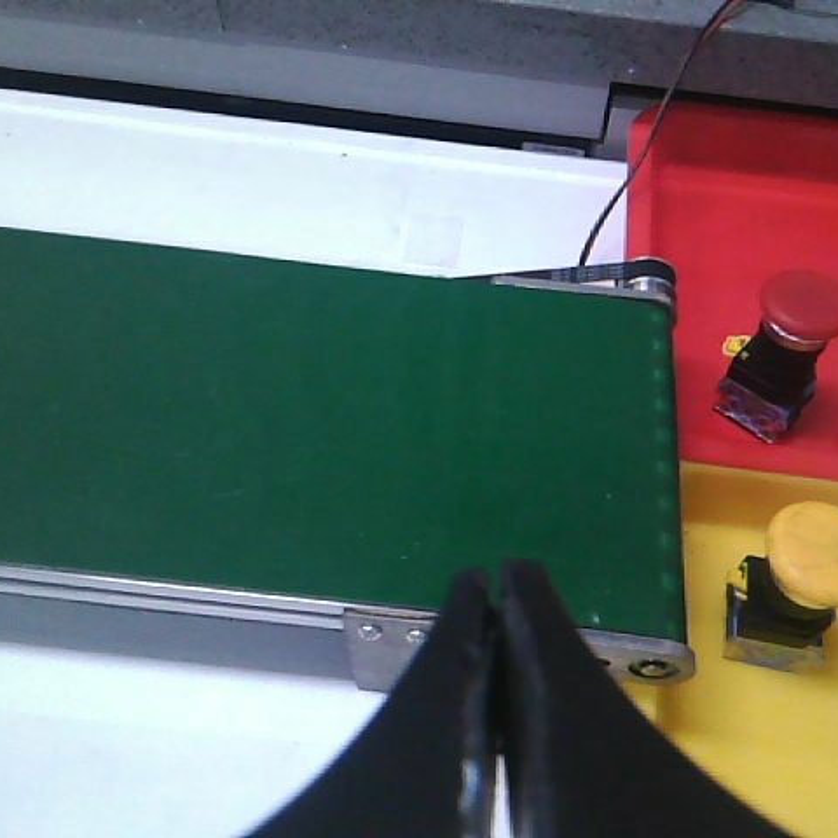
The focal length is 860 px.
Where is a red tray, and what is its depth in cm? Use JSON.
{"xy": [746, 192], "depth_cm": 51.7}
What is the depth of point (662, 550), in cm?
29.3
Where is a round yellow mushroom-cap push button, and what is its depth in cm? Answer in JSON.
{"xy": [823, 554], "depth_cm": 28.7}
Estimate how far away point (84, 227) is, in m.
0.47
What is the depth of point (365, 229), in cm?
47.9
